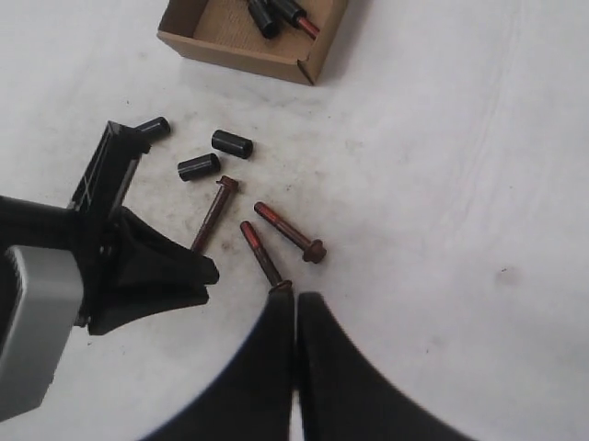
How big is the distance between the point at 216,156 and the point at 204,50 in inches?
3.77

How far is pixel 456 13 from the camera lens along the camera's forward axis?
368mm

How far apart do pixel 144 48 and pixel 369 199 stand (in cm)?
29.3

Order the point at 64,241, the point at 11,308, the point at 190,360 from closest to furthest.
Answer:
the point at 11,308
the point at 64,241
the point at 190,360

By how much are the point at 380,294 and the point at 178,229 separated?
187mm

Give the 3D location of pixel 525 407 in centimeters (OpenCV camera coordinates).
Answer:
(14.4, 13.1, 28.5)

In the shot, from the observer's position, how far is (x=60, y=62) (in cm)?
50.7

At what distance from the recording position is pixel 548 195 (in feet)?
1.02

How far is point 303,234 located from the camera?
36.3 centimetres

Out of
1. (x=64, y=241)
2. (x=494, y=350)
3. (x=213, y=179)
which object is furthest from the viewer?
(x=213, y=179)

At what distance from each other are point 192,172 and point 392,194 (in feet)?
0.57

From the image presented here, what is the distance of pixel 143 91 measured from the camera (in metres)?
0.46

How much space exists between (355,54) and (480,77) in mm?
104

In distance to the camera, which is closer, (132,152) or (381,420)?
(381,420)

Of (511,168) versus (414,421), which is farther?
(511,168)

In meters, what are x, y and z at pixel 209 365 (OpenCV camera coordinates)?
(-0.069, 0.132, 0.361)

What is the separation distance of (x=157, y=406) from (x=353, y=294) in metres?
0.18

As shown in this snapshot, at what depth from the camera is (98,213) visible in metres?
0.23

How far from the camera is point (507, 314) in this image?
30.1 cm

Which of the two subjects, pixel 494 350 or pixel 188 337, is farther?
pixel 188 337

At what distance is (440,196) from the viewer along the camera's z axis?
1.099 feet

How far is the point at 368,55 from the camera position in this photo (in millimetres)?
384

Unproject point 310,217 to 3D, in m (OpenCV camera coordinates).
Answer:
(0.012, 0.014, 0.364)
